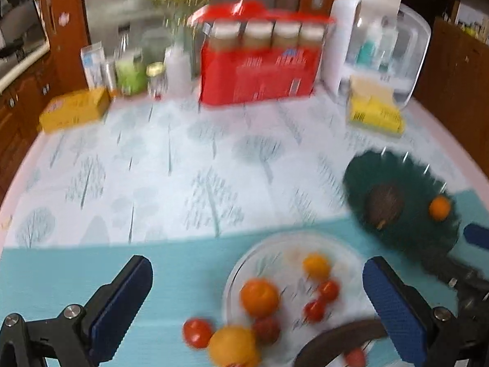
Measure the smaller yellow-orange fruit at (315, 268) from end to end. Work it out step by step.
Physical span: about 3.4 cm
Edges: (310, 279), (323, 254)
Span in pixels = sqrt((323 - 310)^2 + (279 - 254)^2) = 28 px
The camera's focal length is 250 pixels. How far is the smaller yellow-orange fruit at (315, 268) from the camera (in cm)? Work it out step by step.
Distance from the camera = focal length * physical span / span in pixels = 250 * 3.4 / 28 = 30.4 cm
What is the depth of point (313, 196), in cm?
38.9
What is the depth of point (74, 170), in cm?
39.2
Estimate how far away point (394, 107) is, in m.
0.512
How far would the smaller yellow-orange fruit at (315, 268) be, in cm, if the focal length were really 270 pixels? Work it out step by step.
Distance from the camera = focal length * physical span / span in pixels = 270 * 3.4 / 28 = 32.8 cm
